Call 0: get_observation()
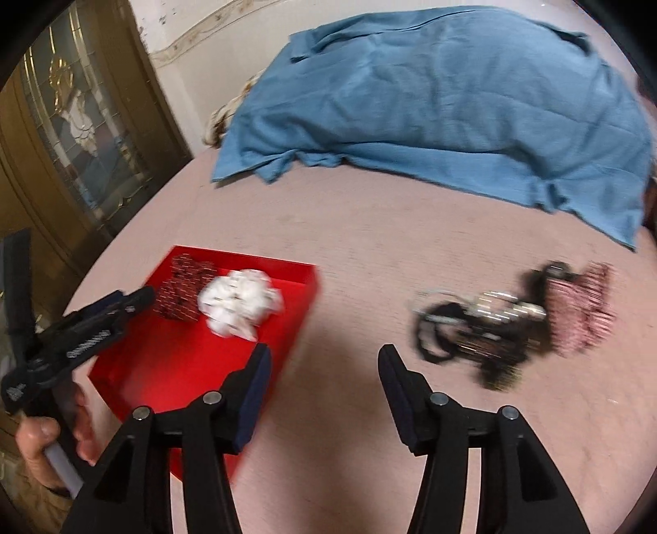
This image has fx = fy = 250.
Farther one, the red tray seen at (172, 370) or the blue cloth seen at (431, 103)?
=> blue cloth
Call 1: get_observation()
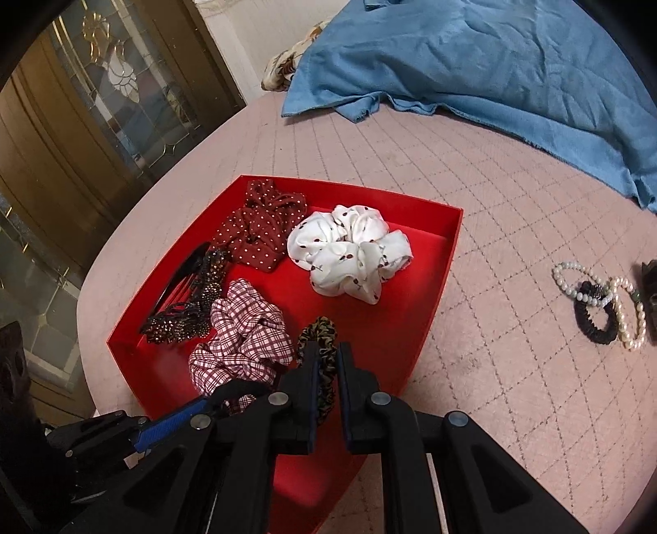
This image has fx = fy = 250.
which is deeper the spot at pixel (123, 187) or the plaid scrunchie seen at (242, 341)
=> spot at pixel (123, 187)
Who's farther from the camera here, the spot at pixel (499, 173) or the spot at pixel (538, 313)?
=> spot at pixel (499, 173)
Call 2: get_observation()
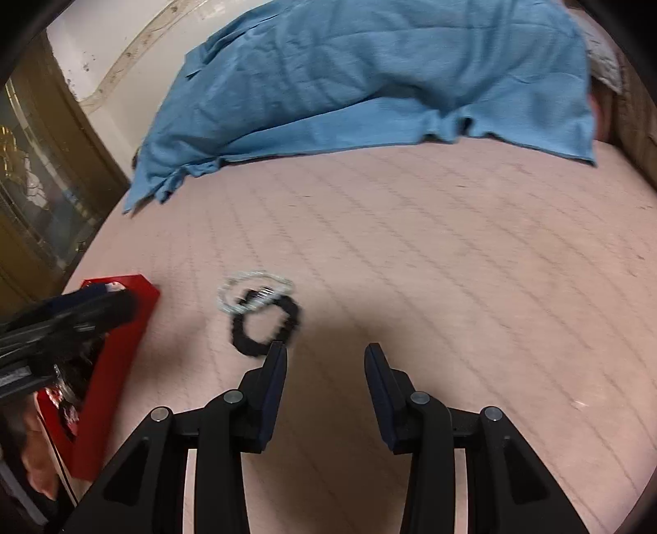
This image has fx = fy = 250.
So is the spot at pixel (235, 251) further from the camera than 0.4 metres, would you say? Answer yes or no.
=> No
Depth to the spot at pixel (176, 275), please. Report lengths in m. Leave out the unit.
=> 0.247
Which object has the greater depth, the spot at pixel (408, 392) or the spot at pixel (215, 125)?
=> spot at pixel (215, 125)
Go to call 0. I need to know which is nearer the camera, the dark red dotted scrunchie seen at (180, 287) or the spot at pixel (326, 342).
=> spot at pixel (326, 342)
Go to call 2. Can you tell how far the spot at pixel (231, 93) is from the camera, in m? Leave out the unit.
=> 0.314
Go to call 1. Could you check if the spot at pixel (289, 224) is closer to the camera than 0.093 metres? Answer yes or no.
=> No
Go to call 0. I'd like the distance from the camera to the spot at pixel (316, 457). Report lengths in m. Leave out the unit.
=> 0.164
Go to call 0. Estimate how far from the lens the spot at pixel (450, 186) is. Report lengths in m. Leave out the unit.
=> 0.343
